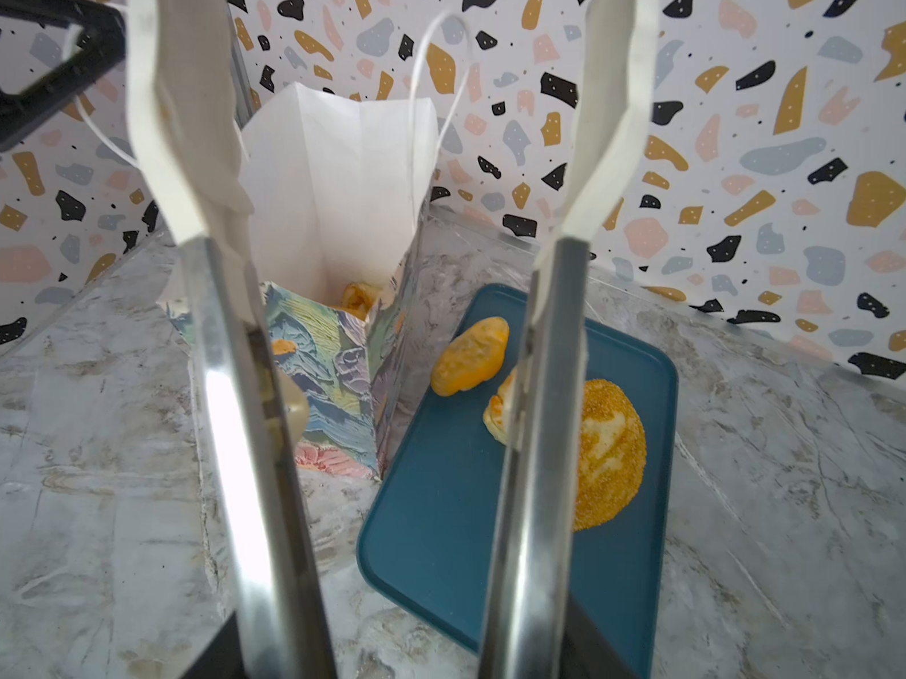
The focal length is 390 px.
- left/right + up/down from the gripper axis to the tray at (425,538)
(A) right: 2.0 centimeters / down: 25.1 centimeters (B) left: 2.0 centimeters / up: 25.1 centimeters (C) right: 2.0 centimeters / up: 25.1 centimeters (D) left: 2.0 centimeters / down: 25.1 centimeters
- A
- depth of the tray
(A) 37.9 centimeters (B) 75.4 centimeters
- A
